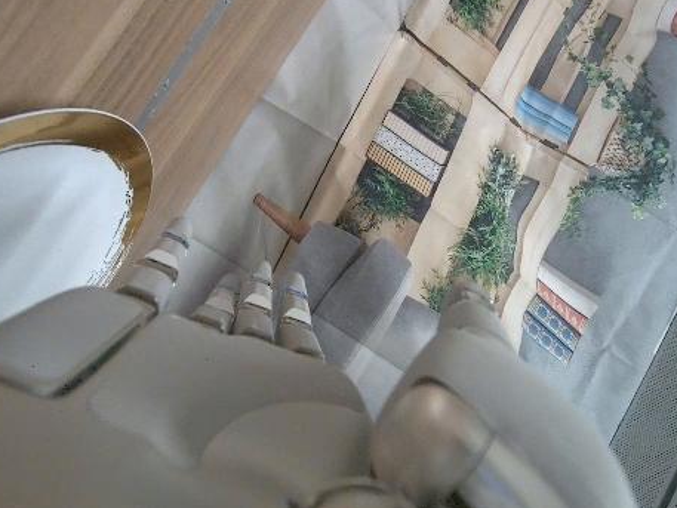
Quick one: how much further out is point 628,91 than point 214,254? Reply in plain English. From the camera, point 628,91 is more distant than point 214,254 by 17.6 centimetres.
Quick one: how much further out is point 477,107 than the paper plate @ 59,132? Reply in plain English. From the camera, point 477,107 is more distant than the paper plate @ 59,132 by 47.8 centimetres.
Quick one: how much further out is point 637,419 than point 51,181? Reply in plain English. From the camera, point 637,419 is more distant than point 51,181 by 110.2 centimetres.
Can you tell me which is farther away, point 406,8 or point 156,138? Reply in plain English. Ranking point 406,8 and point 156,138 by depth, the farther comes out as point 406,8.
